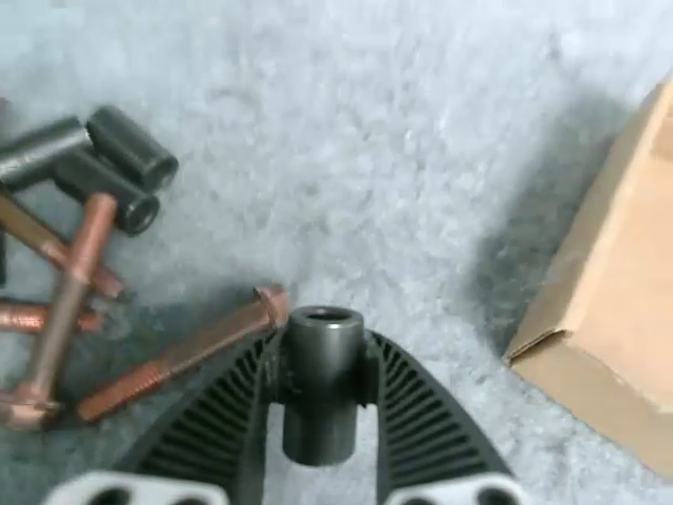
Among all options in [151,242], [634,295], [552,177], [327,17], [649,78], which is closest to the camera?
[151,242]

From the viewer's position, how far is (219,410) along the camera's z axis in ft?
0.300

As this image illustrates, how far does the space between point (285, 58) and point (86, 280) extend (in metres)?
0.134

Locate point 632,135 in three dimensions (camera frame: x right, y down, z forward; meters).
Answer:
(0.121, -0.050, 0.203)

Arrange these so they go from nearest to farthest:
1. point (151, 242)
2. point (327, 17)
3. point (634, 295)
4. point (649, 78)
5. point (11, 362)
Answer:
point (11, 362)
point (151, 242)
point (634, 295)
point (327, 17)
point (649, 78)

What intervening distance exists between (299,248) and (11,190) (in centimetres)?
10.2

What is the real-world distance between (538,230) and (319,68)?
0.406ft

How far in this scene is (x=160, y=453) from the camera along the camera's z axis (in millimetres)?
80

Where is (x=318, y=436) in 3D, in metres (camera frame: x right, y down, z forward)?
(-0.007, 0.045, 0.115)

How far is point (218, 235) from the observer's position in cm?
17.6

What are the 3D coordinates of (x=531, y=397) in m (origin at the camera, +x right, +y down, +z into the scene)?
(0.064, 0.051, 0.167)

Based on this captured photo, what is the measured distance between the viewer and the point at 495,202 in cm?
20.5

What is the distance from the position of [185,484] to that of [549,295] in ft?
0.448

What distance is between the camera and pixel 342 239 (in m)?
0.184

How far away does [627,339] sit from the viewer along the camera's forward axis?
0.183 meters

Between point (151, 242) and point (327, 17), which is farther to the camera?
point (327, 17)

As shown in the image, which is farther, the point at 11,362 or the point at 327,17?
the point at 327,17

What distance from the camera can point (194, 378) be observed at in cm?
15.3

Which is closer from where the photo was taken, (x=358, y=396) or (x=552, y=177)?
(x=358, y=396)

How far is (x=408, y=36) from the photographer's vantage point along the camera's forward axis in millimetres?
244

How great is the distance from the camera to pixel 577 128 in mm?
234

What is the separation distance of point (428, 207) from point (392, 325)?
5.5 cm

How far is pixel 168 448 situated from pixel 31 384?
78 mm
